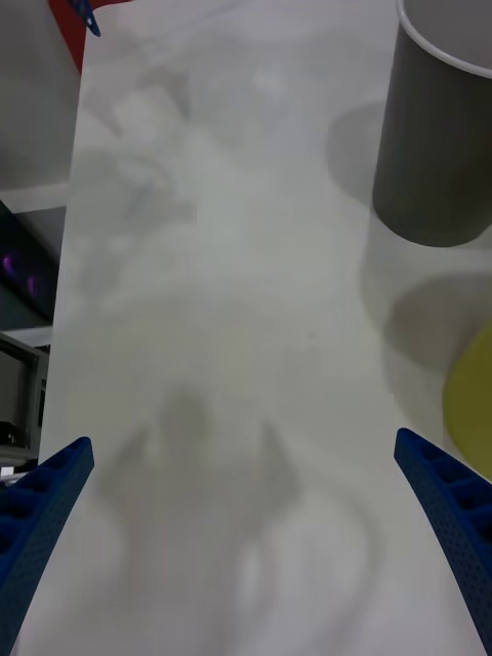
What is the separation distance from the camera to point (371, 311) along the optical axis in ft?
1.53

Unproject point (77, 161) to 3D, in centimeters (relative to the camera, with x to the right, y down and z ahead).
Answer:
(-24.7, -25.6, 60.2)

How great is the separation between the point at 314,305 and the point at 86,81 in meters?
0.57

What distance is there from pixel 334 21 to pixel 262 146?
32.9 centimetres

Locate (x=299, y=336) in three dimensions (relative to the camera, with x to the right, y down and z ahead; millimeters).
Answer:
(66, 6, 461)

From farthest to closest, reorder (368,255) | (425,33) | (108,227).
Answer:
(108,227), (368,255), (425,33)

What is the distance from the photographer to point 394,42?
67.1cm

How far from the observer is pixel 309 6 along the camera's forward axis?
0.73m

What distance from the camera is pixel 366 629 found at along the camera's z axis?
339mm

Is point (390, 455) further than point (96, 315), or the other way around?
point (96, 315)

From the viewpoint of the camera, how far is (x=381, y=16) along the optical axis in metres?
0.70

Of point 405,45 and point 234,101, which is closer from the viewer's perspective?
point 405,45

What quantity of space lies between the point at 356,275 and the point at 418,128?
0.17m

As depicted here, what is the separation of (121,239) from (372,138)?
0.39 meters

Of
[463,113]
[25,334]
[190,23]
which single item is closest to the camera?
[463,113]

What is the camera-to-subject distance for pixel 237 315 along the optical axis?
1.569 ft

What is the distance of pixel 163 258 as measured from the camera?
51.9 centimetres

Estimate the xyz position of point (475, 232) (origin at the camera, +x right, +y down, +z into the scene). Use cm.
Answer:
(27.8, -11.8, 47.5)

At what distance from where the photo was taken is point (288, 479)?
1.298 feet

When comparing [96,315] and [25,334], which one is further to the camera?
[25,334]

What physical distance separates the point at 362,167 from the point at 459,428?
0.37 meters

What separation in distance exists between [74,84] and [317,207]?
855 mm

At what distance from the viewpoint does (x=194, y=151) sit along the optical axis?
0.60m
